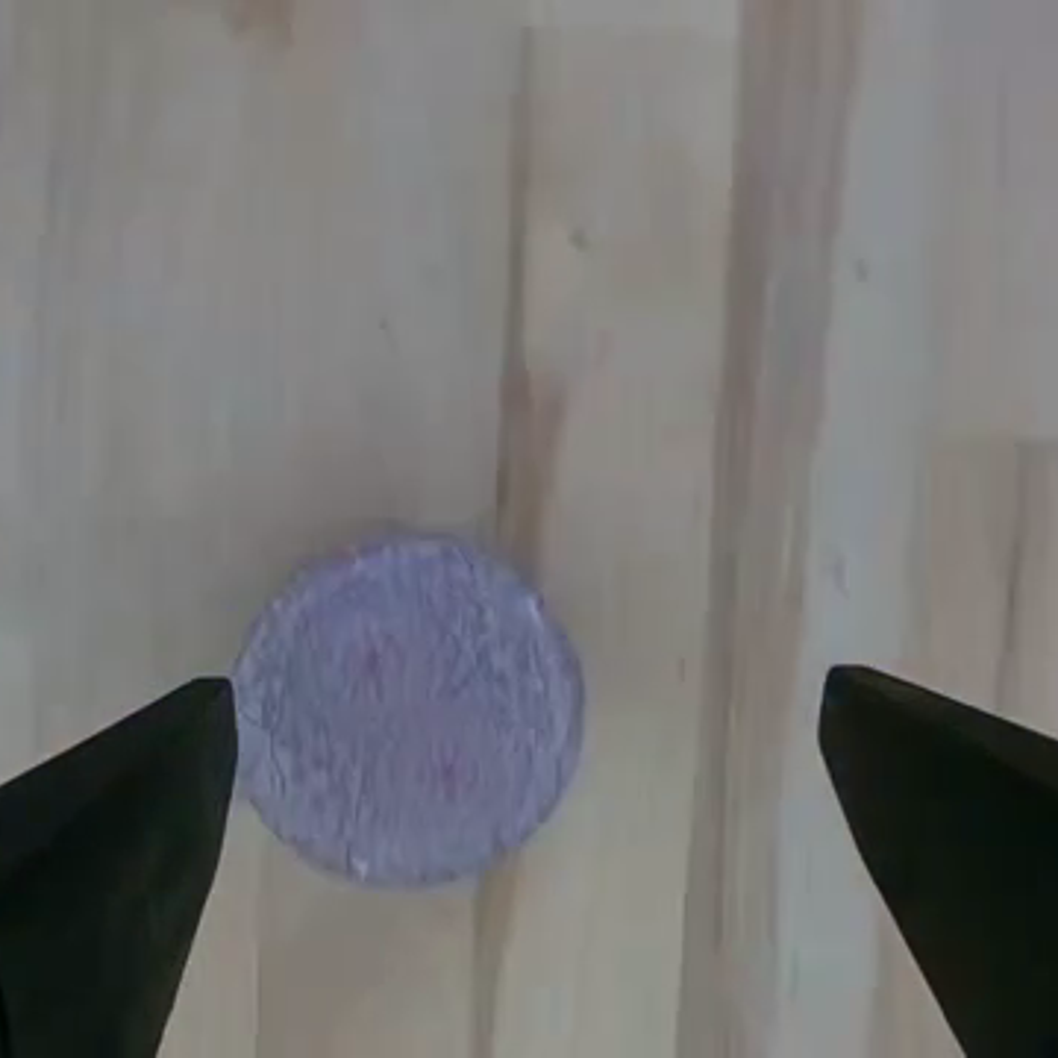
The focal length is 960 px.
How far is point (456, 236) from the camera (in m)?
0.196
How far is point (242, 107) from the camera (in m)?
0.190
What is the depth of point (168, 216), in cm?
19.0
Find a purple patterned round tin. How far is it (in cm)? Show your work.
Pixel: (409, 677)
Edge pixels: (282, 836), (530, 589)
Apparent size = √((530 - 282)² + (836 - 589)²) = 350 px
Physical size ≈ 6.0 cm
Depth = focal length · physical size / apparent size = 960 · 6.0 / 350 = 16.5 cm
